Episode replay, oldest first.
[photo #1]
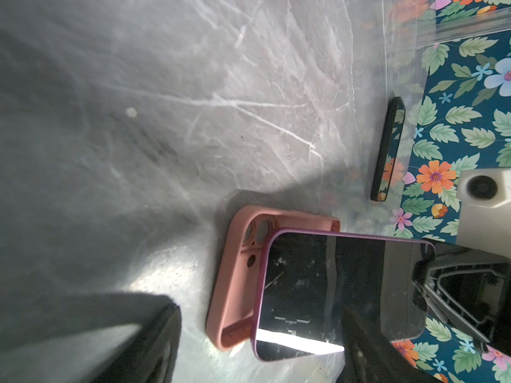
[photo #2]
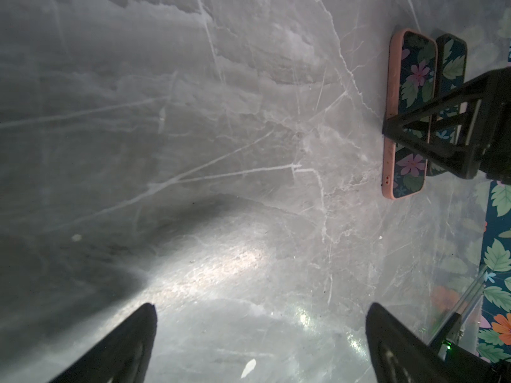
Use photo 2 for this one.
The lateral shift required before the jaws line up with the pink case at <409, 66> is 6 inches right.
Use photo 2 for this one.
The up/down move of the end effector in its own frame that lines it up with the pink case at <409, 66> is 4 inches up.
